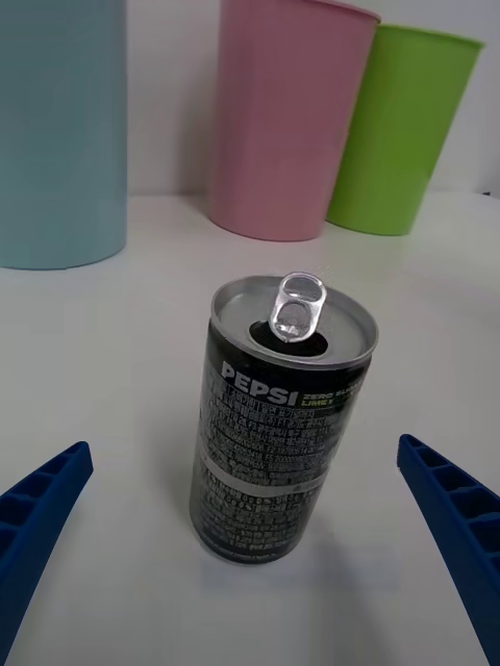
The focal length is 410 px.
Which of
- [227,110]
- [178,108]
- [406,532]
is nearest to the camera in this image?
[406,532]

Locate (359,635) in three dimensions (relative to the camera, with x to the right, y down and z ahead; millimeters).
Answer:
(39, 106, 143)

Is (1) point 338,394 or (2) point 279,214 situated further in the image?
(2) point 279,214

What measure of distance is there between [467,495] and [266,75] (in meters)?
0.396

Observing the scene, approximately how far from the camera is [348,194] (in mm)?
526

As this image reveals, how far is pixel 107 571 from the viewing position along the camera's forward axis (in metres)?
0.150

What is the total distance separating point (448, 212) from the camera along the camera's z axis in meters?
0.703

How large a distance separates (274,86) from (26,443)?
368mm

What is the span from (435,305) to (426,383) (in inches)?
5.28

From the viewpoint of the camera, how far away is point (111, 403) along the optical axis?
0.221m

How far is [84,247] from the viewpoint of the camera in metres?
0.347

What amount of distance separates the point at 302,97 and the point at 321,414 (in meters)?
0.369

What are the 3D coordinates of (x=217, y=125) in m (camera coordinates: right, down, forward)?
(-0.034, -0.229, 0.445)

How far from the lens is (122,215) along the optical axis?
37.4cm

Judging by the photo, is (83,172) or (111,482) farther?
(83,172)

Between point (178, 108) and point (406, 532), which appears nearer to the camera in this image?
point (406, 532)

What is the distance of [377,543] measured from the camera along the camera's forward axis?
0.568ft

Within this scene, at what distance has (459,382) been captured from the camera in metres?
0.279

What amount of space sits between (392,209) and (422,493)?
0.468 metres

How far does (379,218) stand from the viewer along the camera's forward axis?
53.1cm

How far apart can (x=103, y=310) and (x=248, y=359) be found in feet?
0.715

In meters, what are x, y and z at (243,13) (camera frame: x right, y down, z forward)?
(-0.005, -0.292, 0.367)

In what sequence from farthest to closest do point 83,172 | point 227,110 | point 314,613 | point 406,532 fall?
point 227,110
point 83,172
point 406,532
point 314,613
